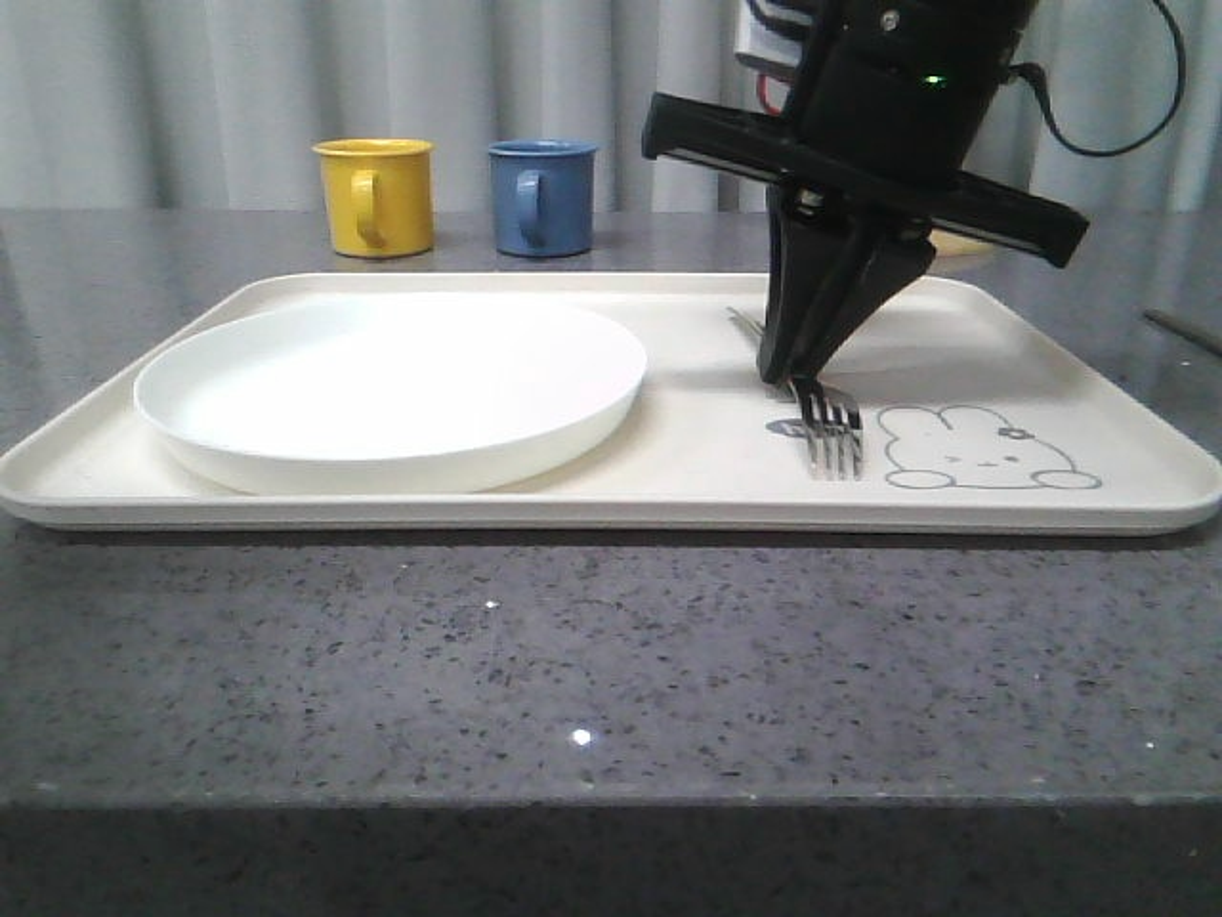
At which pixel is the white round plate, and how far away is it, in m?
(235, 388), 0.381 m
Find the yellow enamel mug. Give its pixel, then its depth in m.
(379, 191), 0.589 m
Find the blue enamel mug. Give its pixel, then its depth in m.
(543, 190), 0.594 m
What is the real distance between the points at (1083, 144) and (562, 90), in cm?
42.1
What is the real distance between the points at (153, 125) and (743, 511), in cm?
74.9
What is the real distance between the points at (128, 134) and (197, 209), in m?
0.091
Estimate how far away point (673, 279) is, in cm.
50.6
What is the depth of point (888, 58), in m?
0.297
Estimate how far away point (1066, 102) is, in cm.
74.1
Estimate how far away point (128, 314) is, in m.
0.806
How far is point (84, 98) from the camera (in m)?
0.742
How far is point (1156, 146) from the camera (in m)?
0.816
